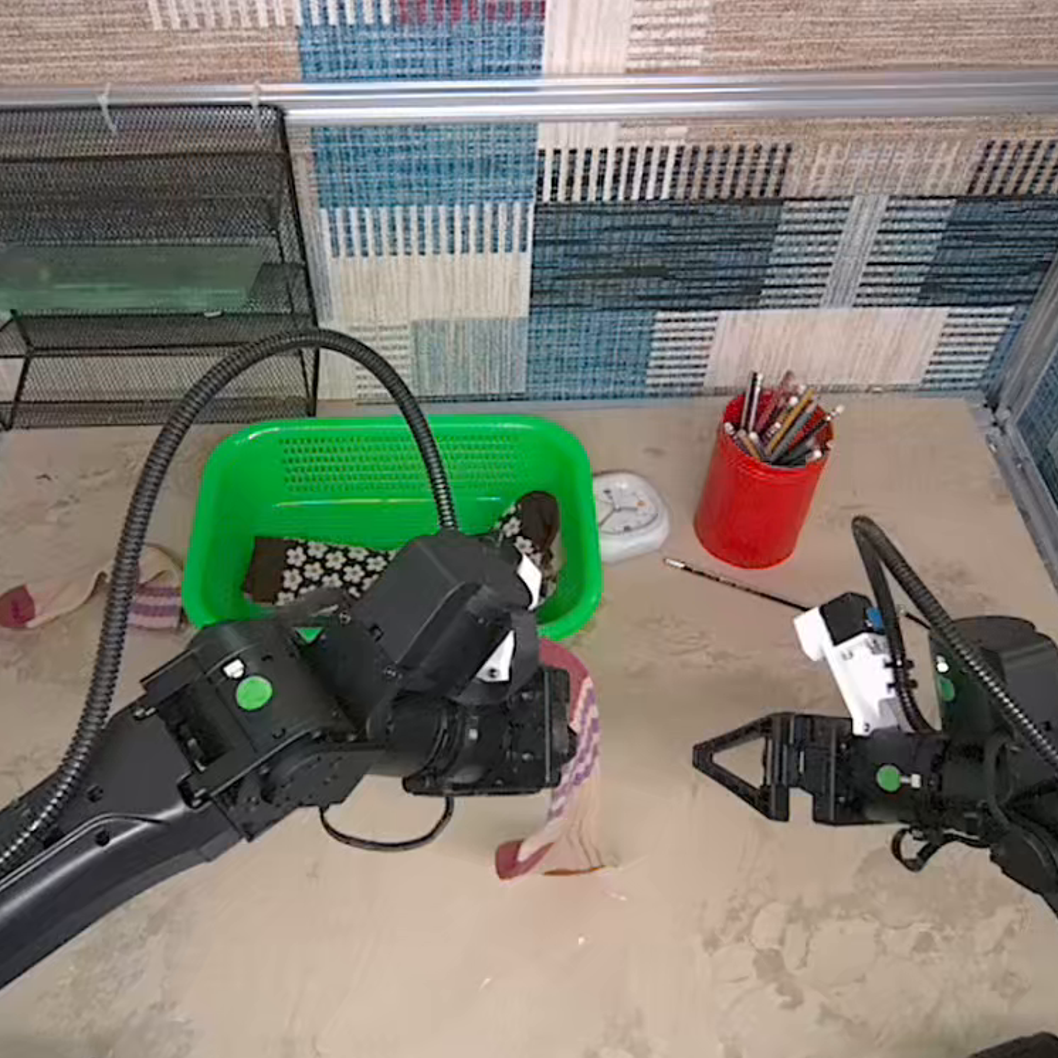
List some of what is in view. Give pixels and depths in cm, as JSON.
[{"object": "black wire mesh shelf", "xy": [97, 265], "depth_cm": 108.1}]
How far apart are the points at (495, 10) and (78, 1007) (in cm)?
87.2
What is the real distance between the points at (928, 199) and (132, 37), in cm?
77.2
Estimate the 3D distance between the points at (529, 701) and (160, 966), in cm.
46.6
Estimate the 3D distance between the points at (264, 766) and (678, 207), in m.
0.823
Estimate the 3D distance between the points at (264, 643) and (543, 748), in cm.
17.3
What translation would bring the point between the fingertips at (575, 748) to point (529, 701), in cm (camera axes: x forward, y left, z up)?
-9.0, 3.4, 4.5
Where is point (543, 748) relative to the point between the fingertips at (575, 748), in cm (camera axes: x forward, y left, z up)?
-10.2, 2.8, 2.2
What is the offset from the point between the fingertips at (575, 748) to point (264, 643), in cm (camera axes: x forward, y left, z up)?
-19.7, 15.7, 8.9
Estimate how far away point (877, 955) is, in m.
0.851
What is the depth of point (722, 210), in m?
1.084
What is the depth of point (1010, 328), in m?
1.200
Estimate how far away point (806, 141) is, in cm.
102.3
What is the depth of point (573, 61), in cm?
95.2
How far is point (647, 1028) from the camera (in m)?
0.817
